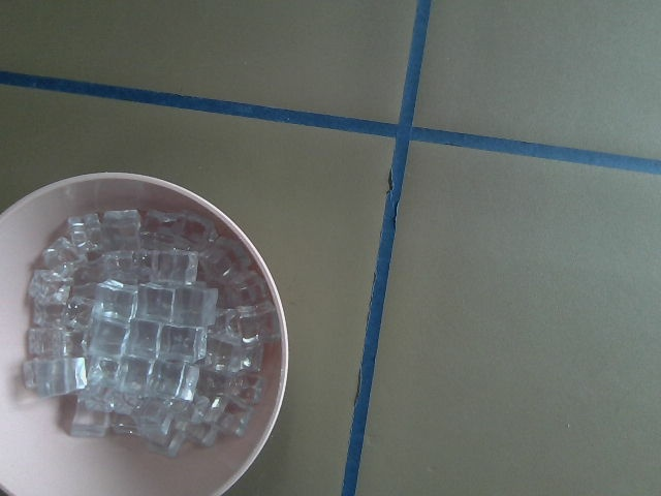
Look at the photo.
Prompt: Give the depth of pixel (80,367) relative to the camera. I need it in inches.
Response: about 12.5 inches

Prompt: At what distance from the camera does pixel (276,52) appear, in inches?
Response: about 14.3 inches

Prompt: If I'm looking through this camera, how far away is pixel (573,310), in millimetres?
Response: about 352 millimetres

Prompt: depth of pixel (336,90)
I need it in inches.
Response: about 14.2 inches

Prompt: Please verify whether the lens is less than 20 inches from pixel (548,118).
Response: yep

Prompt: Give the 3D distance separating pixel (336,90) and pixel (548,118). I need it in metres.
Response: about 0.159 metres

